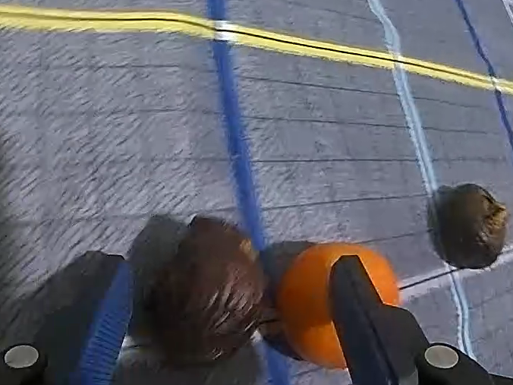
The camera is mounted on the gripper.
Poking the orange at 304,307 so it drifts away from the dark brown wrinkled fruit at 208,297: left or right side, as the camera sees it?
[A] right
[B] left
[B] left

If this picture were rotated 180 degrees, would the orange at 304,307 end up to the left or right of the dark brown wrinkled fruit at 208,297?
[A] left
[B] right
[A] left

